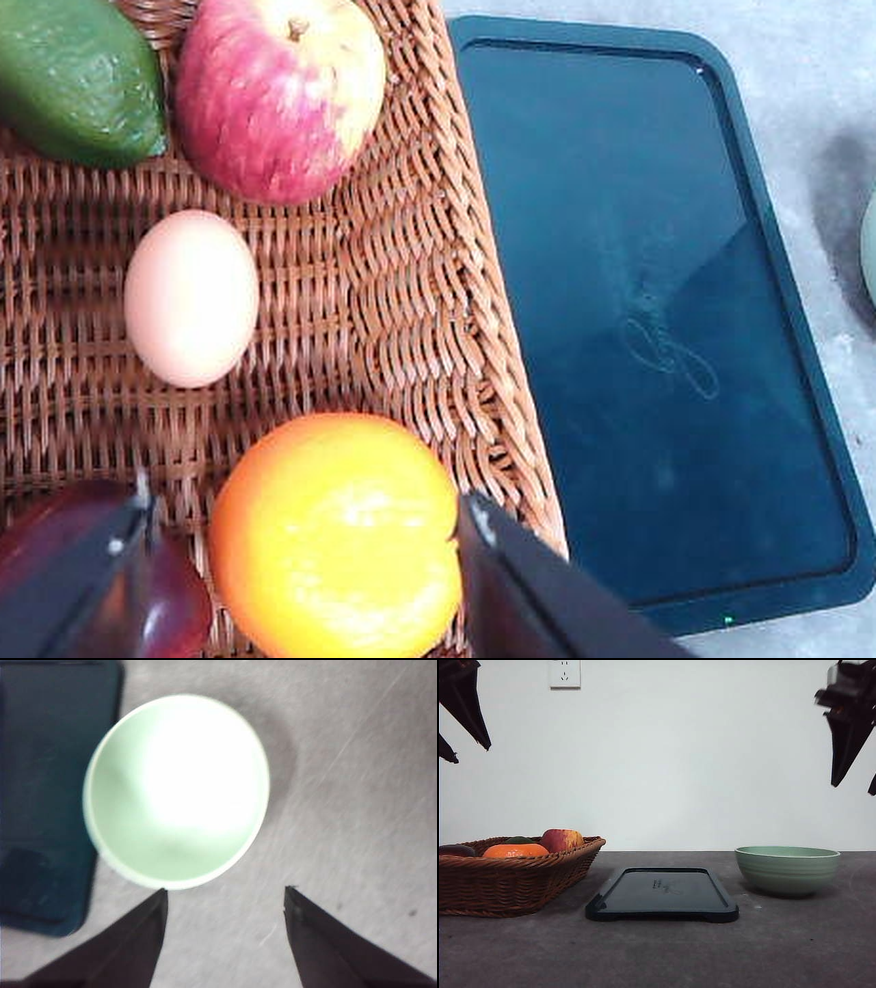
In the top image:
Query: Do you think the dark red fruit @ (180, 607) or the apple @ (279, 85) is closer to the camera? Format: JSON
Result: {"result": "dark red fruit"}
Query: With the gripper opened to 3 cm, will the egg @ (191, 295) fit between the fingers? Format: JSON
Result: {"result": false}
Query: distance camera the egg @ (191, 295)
[cm] Format: JSON
Result: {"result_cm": 27.0}
Query: How far back from the lens is the green avocado-like fruit @ (50, 58), in cm? Format: JSON
Result: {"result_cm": 26.9}
